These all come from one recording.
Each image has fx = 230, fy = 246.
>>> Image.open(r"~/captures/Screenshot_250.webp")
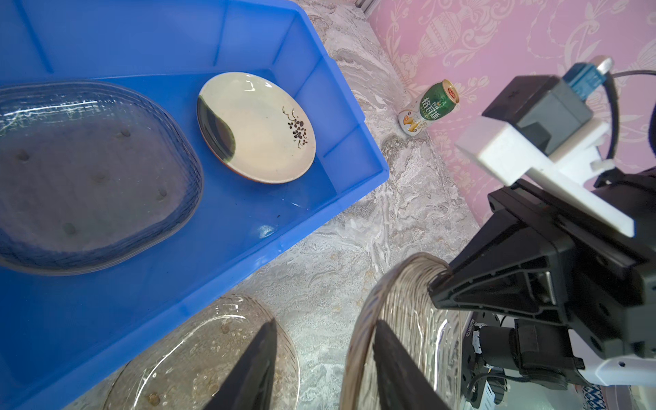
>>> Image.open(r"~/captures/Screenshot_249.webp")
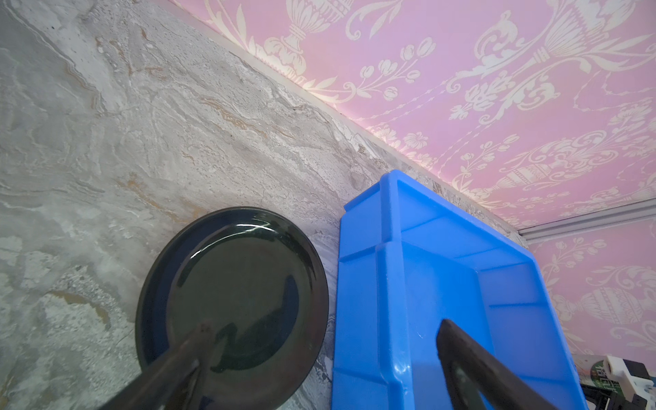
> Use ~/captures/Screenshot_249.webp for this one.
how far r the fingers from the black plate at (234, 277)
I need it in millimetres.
131
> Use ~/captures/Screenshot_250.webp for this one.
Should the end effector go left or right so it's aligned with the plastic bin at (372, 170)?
right
